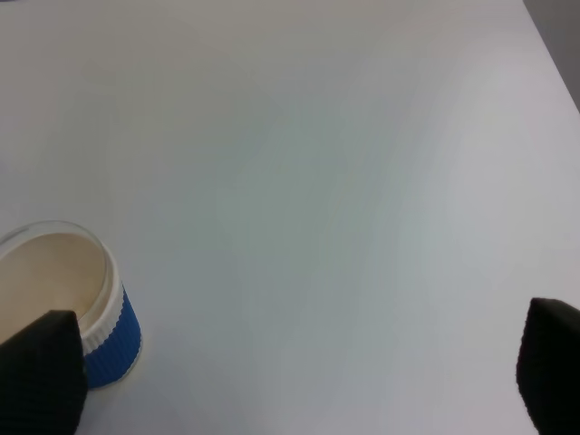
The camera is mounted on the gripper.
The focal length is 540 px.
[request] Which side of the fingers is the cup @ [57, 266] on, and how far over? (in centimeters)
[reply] 12.8 centimetres left, roughly.
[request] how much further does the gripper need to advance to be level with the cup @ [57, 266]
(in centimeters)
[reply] 16.6 centimetres along the approach axis.
